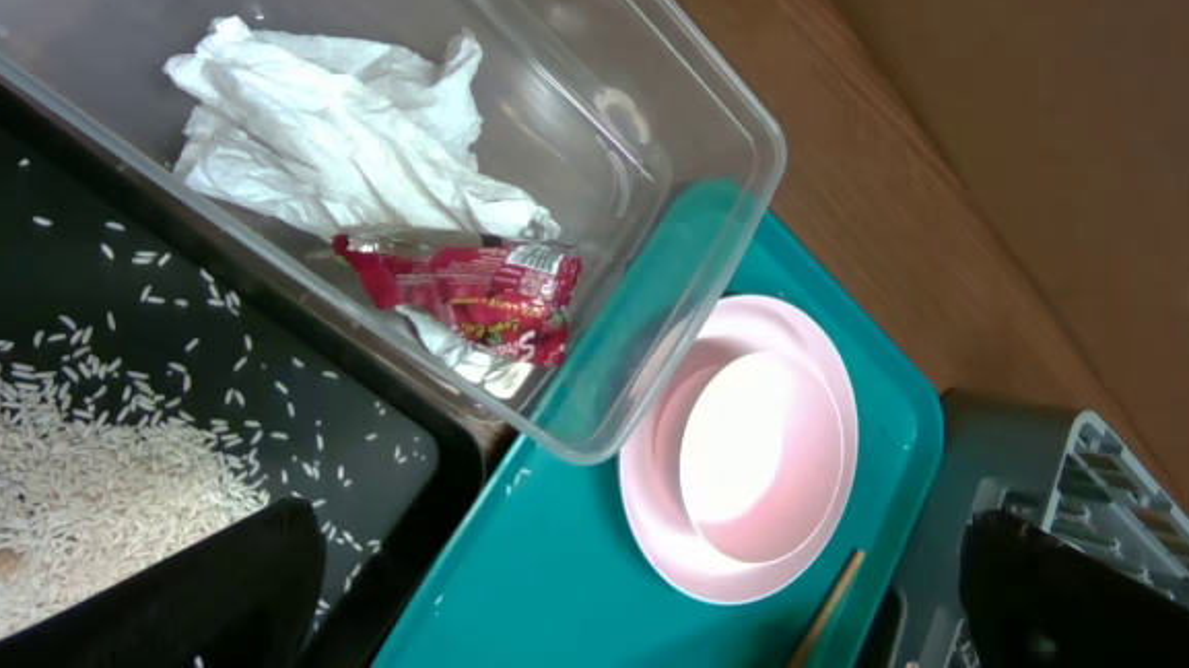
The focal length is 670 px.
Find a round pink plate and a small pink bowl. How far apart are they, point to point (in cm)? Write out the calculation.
Round pink plate: at (755, 324), depth ≈ 42.5 cm
Small pink bowl: at (763, 438), depth ≈ 43.6 cm
Gap in the image plane ≈ 7.5 cm
Depth gap = 43.6 − 42.5 = 1.1 cm
Straight-line distance = √(gap in the image plane² + depth gap²) = √(7.5² + 1.1²) = 7.6 cm
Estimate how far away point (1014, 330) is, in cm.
60.6
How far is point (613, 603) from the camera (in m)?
0.380
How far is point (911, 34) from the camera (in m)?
0.486
